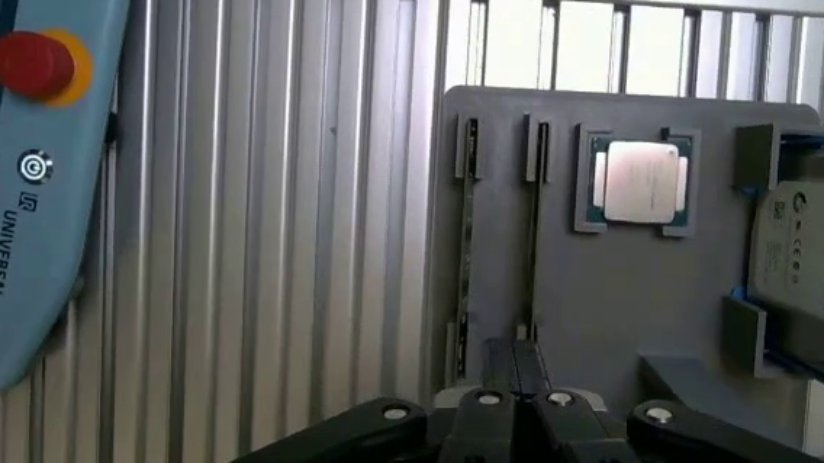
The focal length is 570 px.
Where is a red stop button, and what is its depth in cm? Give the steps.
Pixel: (36, 64)
Edge pixels: (37, 34), (37, 99)
Size in the image = 99 - 34 = 65 px
Actual size ≈ 3.0 cm
Distance = focal length · actual size / size in the image = 570 · 3.0 / 65 = 26.3 cm
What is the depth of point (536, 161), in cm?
29.8
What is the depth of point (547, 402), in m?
0.110
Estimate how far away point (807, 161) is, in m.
0.267
